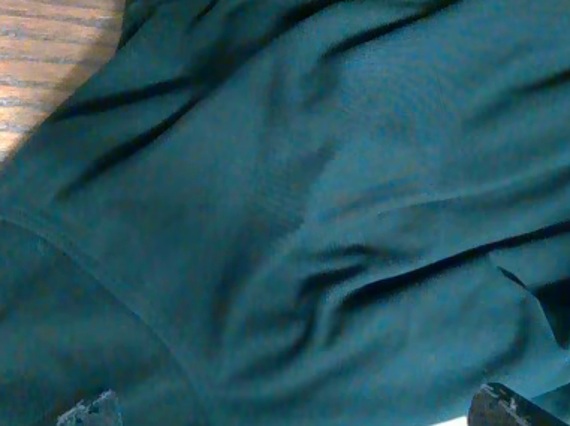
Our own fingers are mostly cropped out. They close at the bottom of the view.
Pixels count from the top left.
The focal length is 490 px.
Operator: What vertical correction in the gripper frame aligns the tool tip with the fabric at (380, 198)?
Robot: Down 1.4in
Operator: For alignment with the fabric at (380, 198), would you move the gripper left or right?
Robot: right
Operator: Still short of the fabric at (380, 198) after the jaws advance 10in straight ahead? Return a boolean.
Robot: False
